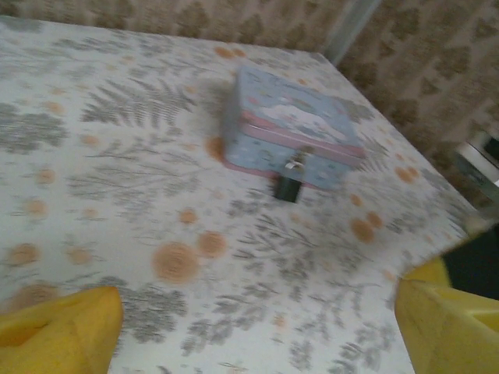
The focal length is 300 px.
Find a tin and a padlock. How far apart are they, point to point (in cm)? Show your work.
Tin: at (292, 128), depth ≈ 36.2 cm
Padlock: at (287, 187), depth ≈ 37.7 cm
Gap in the image plane ≈ 7.0 cm
Depth gap = 37.7 − 36.2 = 1.5 cm
Distance = √(gap in the image plane² + depth gap²) = √(7.0² + 1.5²) = 7.2 cm
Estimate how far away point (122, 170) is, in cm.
31.7
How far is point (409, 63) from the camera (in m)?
0.695
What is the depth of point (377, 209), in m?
0.464
